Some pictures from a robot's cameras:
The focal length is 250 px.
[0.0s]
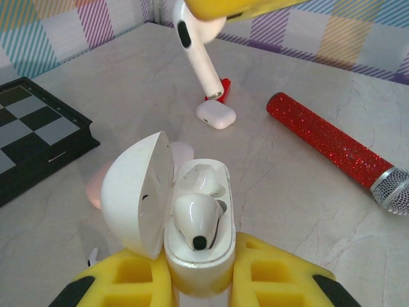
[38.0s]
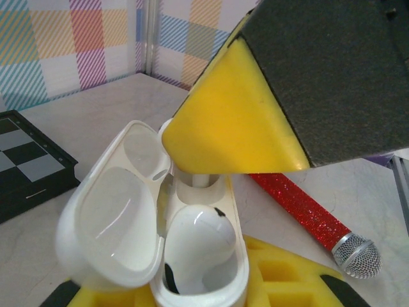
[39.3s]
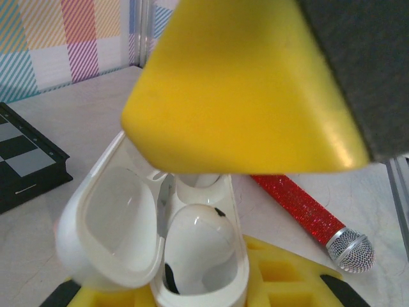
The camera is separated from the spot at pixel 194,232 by 6.2 cm.
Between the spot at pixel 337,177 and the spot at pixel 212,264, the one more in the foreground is the spot at pixel 212,264.
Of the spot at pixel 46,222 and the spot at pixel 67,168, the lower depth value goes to the spot at pixel 46,222.
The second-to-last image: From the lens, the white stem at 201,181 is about 7.9 cm away.
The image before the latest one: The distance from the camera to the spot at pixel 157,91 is 67.2 cm.
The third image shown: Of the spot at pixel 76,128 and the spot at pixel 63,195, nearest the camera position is the spot at pixel 63,195.
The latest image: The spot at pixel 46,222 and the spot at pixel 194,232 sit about 29.8 cm from each other.
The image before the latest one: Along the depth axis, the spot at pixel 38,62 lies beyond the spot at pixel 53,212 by 19.4 cm.
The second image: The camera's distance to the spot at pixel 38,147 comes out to 34.7 cm.
